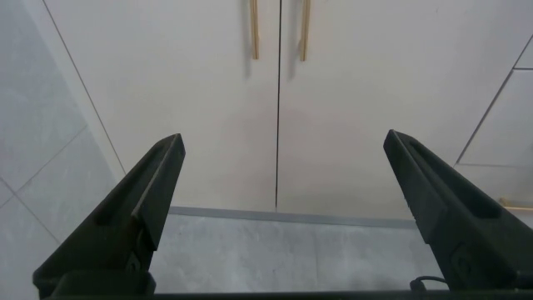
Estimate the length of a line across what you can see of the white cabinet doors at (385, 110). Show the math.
True span ≈ 38.1 cm
Opposite edges: (280, 110), (485, 110)
Apparent span = 485 − 280 = 205 px
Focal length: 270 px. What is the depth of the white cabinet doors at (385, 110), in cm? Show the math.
Distance from the camera = focal length × true span ÷ apparent span = 270 × 38.1 ÷ 205 = 50.2 cm
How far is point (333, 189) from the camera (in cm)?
67.0
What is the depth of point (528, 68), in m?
0.44
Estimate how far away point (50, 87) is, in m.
0.50
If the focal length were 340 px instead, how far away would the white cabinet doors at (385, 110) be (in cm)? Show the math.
Distance from the camera = focal length × true span ÷ apparent span = 340 × 38.1 ÷ 205 = 63.2 cm
